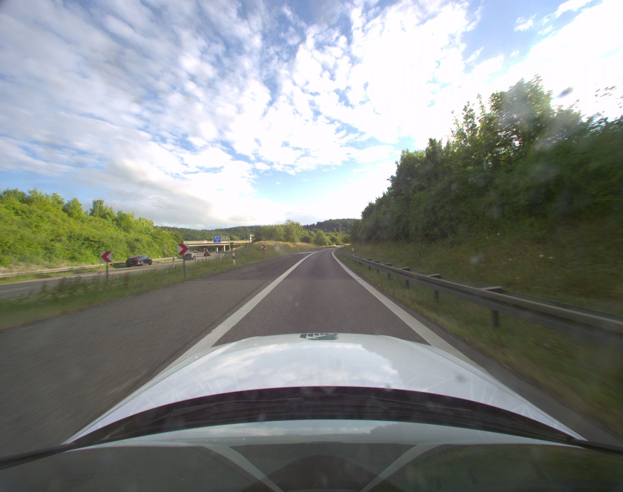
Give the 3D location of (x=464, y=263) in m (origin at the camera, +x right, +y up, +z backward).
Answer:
(6.59, -0.81, -10.35)

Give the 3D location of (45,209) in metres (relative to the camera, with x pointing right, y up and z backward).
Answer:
(-46.68, 5.90, -40.19)

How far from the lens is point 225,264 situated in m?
17.6

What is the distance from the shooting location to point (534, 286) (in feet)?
21.2

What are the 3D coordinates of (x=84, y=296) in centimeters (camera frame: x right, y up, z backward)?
(-731, -163, -736)

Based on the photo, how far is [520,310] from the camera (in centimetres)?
334

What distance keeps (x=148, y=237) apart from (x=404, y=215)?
2850 inches

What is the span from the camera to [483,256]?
33.8 ft

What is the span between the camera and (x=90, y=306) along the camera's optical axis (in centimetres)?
611

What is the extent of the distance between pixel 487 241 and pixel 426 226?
5451mm

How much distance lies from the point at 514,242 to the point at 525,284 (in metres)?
3.74

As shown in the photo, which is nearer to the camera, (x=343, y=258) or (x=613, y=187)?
(x=613, y=187)

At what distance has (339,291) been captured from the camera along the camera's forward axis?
7.70 meters

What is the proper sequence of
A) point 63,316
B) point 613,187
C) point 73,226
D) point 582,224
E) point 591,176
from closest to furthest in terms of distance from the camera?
point 63,316 < point 613,187 < point 582,224 < point 591,176 < point 73,226

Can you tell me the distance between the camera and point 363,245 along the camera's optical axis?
3728cm

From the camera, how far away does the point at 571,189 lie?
31.0 ft

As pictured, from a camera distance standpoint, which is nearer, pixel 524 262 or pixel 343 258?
pixel 524 262

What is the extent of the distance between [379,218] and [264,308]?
22.0 meters

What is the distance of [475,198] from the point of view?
15.1 metres

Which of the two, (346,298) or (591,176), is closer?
(346,298)

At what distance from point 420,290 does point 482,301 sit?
2.95 m

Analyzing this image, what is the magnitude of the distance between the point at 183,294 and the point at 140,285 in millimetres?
2926

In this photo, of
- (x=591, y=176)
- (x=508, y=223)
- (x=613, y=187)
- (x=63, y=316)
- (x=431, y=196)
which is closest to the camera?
(x=63, y=316)
